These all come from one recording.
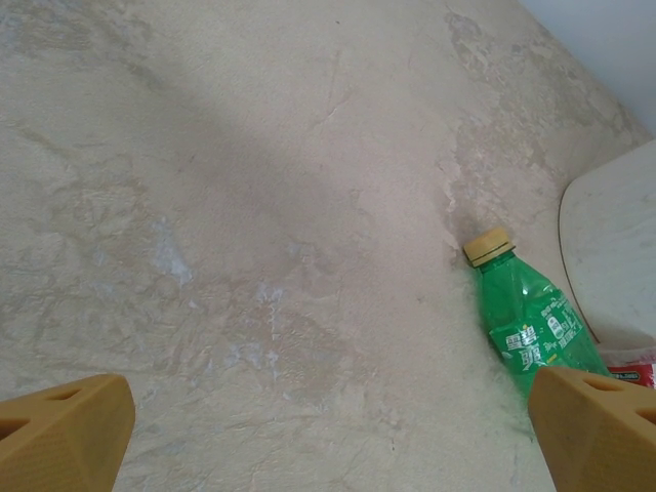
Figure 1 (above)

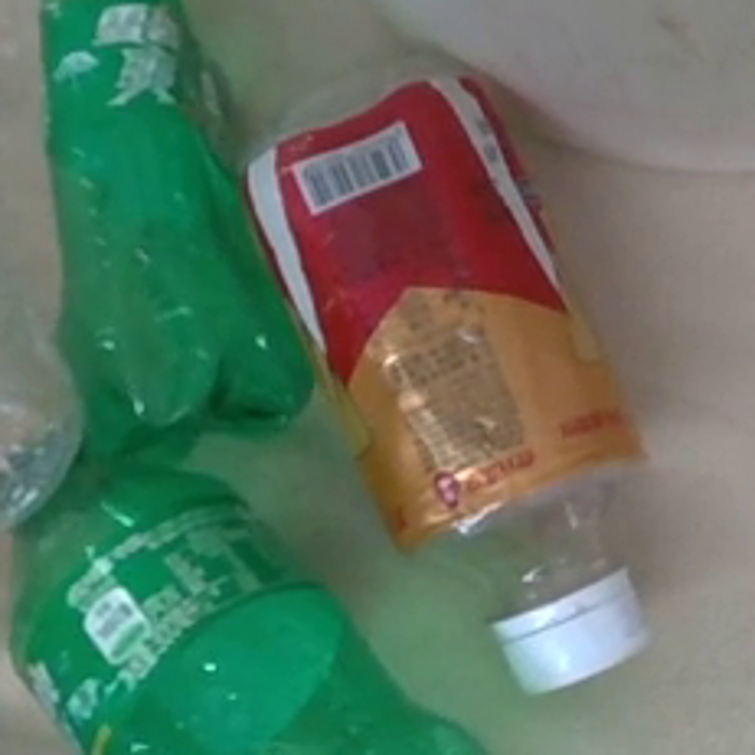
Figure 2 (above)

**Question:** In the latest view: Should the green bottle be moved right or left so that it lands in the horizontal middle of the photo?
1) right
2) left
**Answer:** 1)

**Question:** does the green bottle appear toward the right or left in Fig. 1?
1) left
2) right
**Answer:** 2)

